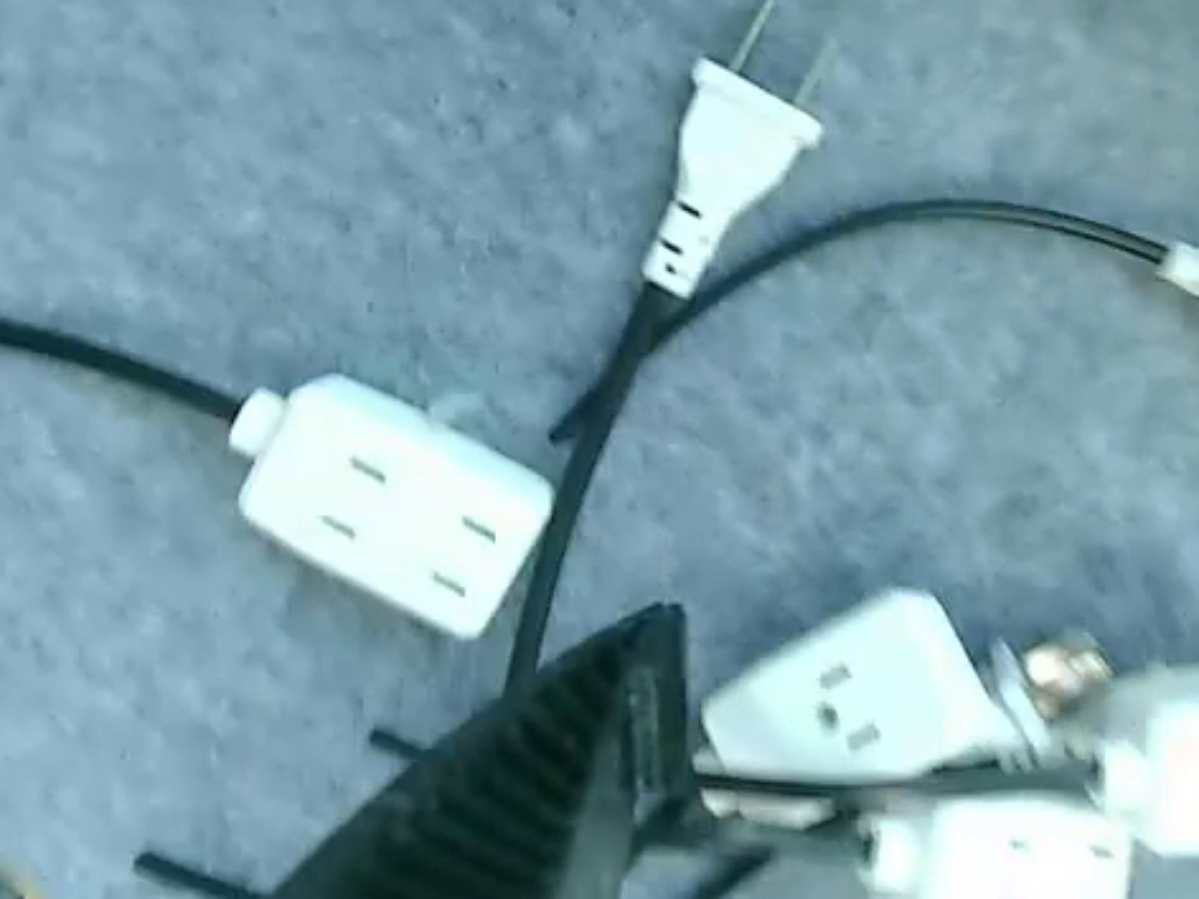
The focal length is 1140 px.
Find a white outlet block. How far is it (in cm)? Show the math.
Location: (397, 496)
Edges: (237, 421), (521, 567)
Size in the image = √((521 − 237)² + (567 − 421)²) = 319 px
Physical size ≈ 5.6 cm
Depth = focal length × physical size / size in the image = 1140 × 5.6 / 319 = 20.0 cm
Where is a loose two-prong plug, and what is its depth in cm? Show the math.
Location: (735, 140)
Edges: (684, 119), (771, 190)
Size in the image = √((771 − 684)² + (190 − 119)²) = 112 px
Physical size ≈ 2.0 cm
Depth = focal length × physical size / size in the image = 1140 × 2.0 / 112 = 20.4 cm
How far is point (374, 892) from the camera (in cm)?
8.8
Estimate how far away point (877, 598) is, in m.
0.21
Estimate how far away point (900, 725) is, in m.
0.20
